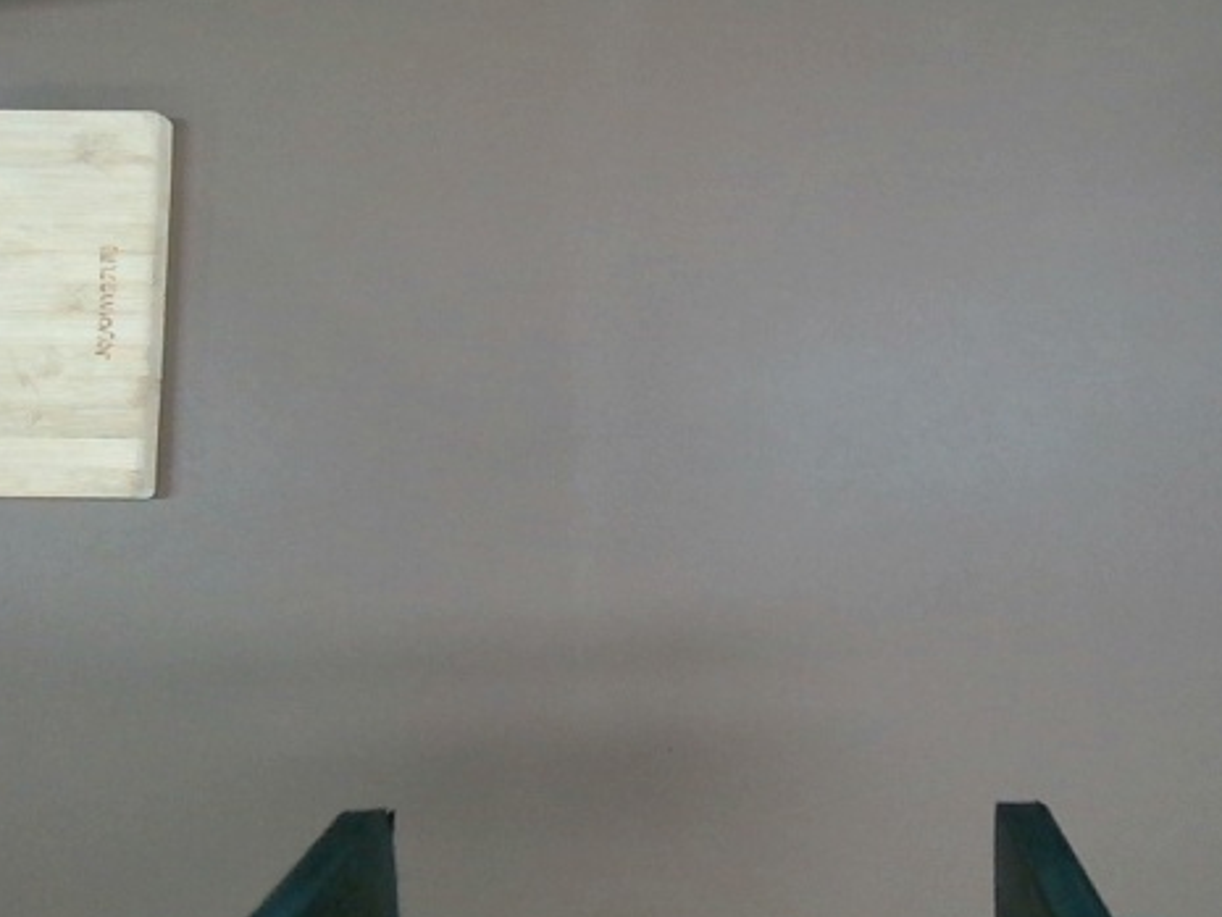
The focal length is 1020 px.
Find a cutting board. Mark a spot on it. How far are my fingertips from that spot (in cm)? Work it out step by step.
Where the fingertips would meet: at (696, 821), depth ~ 16.4 cm
Cutting board: at (40, 208), depth ~ 61.7 cm
Forward = object depth - fingertip depth = 61.7 - 16.4 = 45.3 cm
Right of the fingertips ~ -43.2 cm
Down from the fingertips ~ -20.8 cm
Total distance = sqrt(forward**2 + right**2 + down**2) = sqrt(45.3**2 + (-43.2)**2 + (-20.8)**2) = 66.0 cm
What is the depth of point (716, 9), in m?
0.632
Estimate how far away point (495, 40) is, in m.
0.633
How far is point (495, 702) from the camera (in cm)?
60.9
